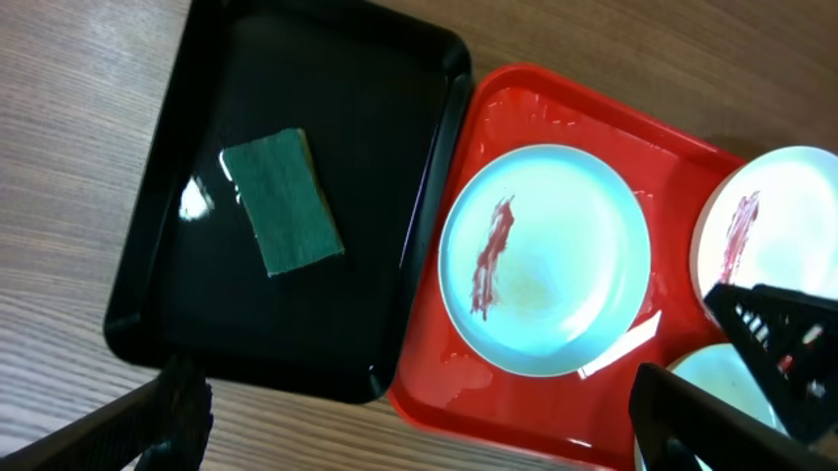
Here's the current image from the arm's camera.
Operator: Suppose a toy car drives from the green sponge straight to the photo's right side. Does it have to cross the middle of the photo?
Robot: Yes.
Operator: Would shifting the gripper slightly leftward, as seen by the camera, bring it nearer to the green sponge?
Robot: Yes.
